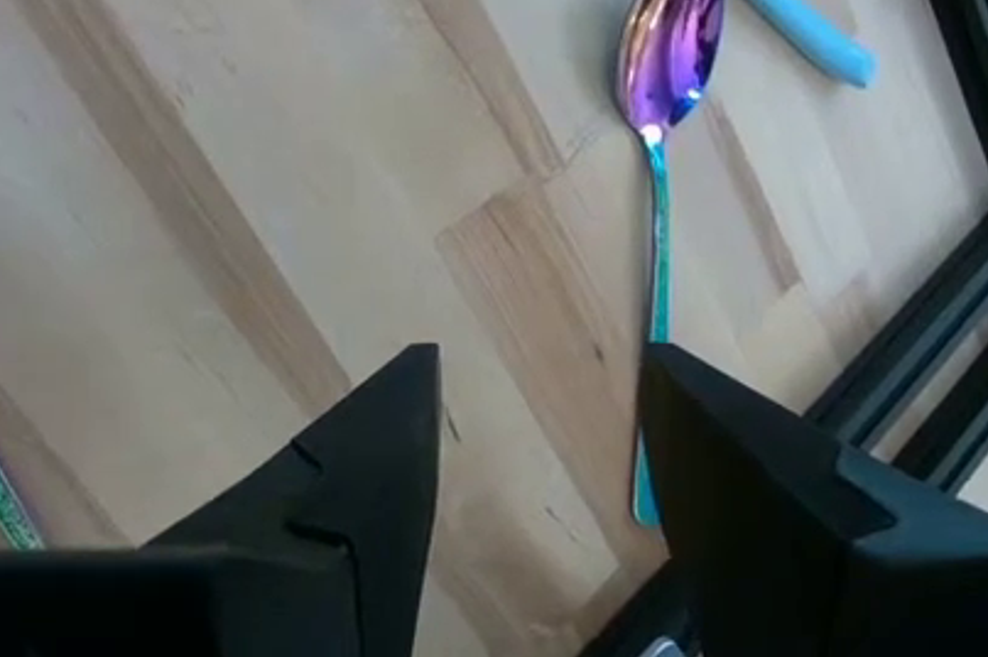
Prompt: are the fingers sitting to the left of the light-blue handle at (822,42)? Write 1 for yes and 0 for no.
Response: 1

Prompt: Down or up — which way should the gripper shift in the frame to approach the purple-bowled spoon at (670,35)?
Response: Up.

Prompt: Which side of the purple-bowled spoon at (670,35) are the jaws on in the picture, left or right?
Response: Left.

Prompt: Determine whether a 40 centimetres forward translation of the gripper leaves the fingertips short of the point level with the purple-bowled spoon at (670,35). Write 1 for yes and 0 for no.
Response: 0

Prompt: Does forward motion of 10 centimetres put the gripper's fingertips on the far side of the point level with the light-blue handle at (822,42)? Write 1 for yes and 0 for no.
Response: 0

